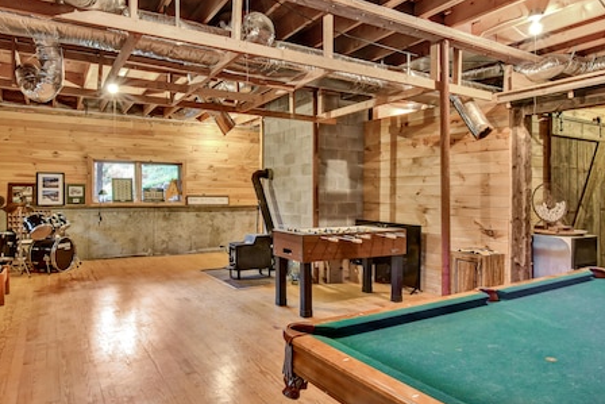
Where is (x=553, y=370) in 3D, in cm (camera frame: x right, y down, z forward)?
(76, 51, 130)

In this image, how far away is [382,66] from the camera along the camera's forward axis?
14.7ft

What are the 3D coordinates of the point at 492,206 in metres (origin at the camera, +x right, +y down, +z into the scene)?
(2.14, 0.04, 4.82)

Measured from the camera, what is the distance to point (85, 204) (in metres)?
8.28

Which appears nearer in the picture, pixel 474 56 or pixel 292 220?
pixel 474 56

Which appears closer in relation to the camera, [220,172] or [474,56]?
[474,56]

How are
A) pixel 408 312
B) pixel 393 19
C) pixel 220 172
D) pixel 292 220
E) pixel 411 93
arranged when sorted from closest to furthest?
1. pixel 408 312
2. pixel 393 19
3. pixel 411 93
4. pixel 292 220
5. pixel 220 172

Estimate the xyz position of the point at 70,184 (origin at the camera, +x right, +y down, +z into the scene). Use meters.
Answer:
(-4.33, -0.34, 8.21)

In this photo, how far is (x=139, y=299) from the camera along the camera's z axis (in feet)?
17.3

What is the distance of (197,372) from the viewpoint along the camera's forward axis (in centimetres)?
313

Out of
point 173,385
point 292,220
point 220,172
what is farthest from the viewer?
point 220,172

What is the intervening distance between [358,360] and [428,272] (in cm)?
447

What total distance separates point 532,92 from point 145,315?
459 cm

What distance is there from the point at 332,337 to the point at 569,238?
155 inches

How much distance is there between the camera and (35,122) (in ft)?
25.9

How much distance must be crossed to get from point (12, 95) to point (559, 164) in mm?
8545

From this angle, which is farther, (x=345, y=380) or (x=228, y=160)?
(x=228, y=160)

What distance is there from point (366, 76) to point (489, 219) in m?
2.38

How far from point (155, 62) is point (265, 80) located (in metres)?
1.11

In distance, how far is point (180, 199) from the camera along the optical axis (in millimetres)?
9176

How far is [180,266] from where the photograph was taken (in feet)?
24.8

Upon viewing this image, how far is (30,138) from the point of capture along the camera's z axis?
7891mm

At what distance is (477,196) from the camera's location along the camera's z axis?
16.4 feet
